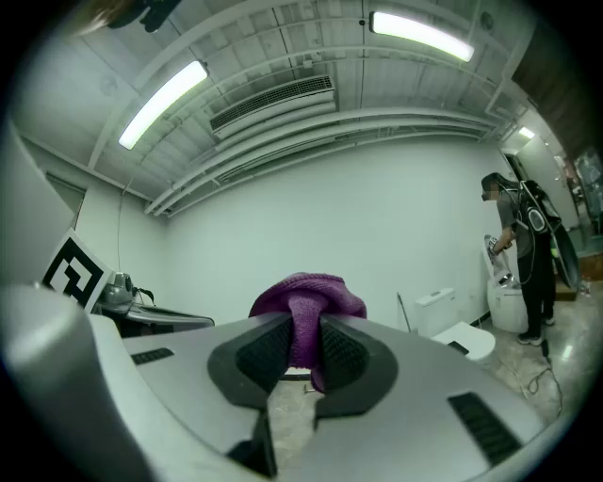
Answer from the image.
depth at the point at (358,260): 58.5 inches
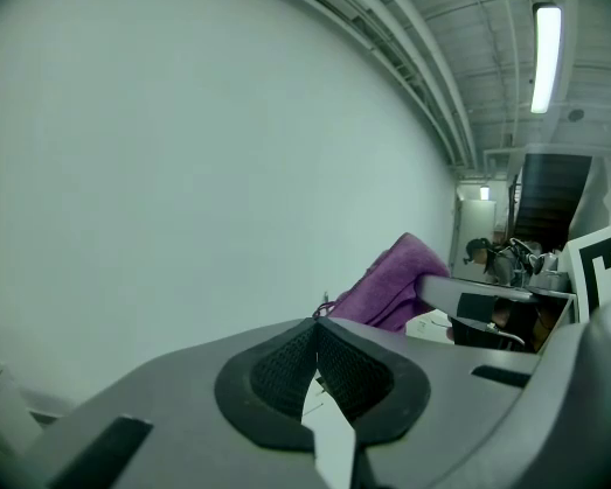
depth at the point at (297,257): 34.1 inches
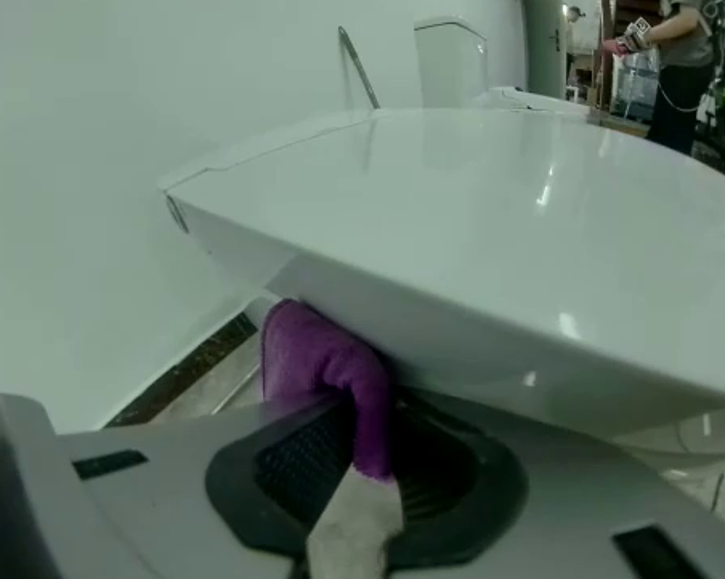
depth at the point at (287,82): 20.8 inches
